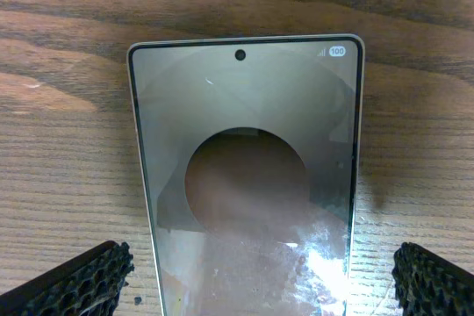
Where do I need to move, side to side and up and down, to be pointing at the phone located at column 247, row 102? Give it in cm. Positive means right and up. -0.4, 4.5
